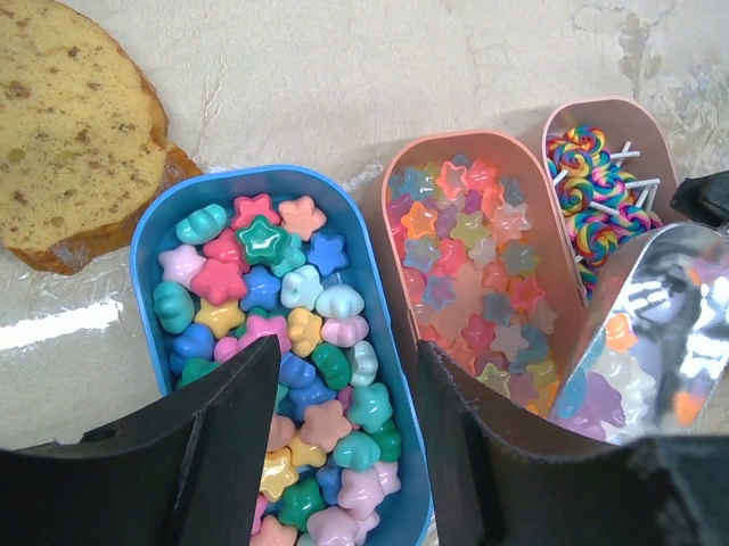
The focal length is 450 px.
the blue tray @ (142, 245) camera depth - 0.18 m.
the surface at (439, 217) vs the round cookie @ (68, 124) closest - The round cookie @ (68, 124).
the surface at (119, 72) depth (from camera) - 0.20 m.
distance from camera to the surface at (18, 266) - 0.20 m.
the surface at (111, 22) z-depth - 0.23 m.
the surface at (114, 118) depth estimate - 0.20 m.
viewer distance to the surface at (459, 147) - 0.24 m.
measured depth of the surface at (113, 261) - 0.21 m.
